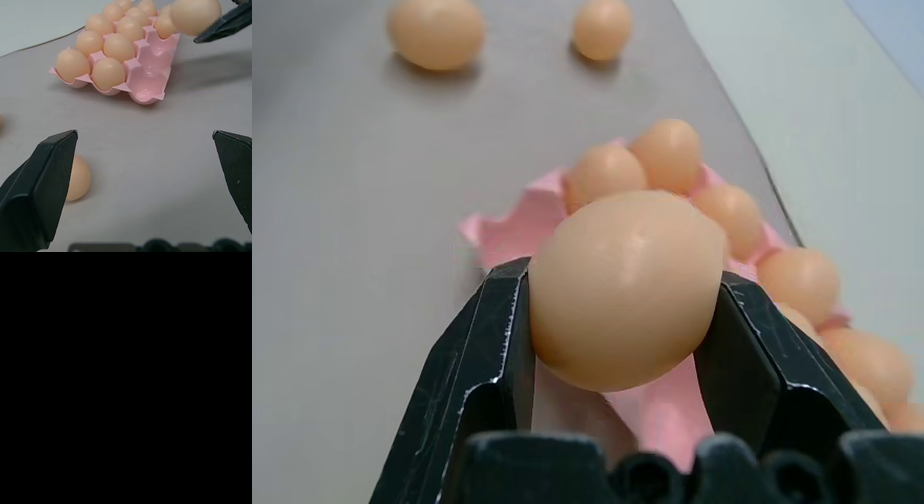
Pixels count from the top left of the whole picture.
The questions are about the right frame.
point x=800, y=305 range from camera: 0.197 m
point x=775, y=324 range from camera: 0.070 m
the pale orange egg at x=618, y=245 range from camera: 0.079 m
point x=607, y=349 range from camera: 0.077 m
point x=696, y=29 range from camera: 0.397 m
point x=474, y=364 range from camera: 0.063 m
